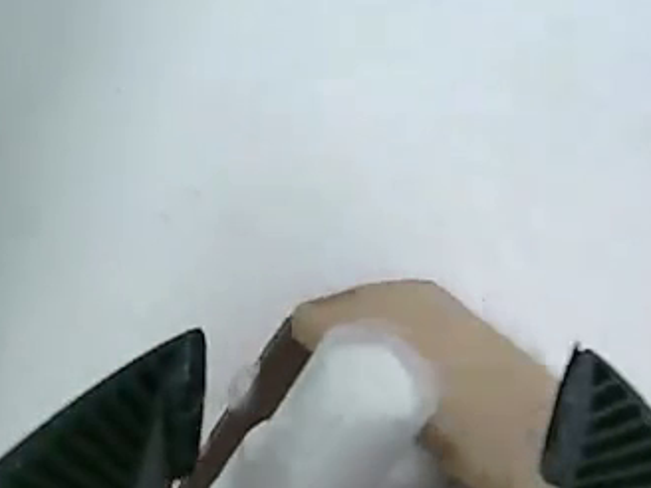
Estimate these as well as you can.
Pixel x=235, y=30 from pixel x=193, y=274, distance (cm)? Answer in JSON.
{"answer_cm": 6.1}
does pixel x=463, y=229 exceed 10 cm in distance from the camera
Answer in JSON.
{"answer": true}
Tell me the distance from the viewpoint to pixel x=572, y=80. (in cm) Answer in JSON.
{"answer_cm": 17.3}
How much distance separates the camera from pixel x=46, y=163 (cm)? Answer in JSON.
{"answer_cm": 25.2}
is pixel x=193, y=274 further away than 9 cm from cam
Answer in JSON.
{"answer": true}
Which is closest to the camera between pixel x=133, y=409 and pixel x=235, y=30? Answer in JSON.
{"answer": "pixel x=133, y=409"}
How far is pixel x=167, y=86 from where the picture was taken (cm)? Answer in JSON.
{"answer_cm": 22.6}
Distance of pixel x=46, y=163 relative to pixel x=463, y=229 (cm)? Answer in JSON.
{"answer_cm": 12.7}
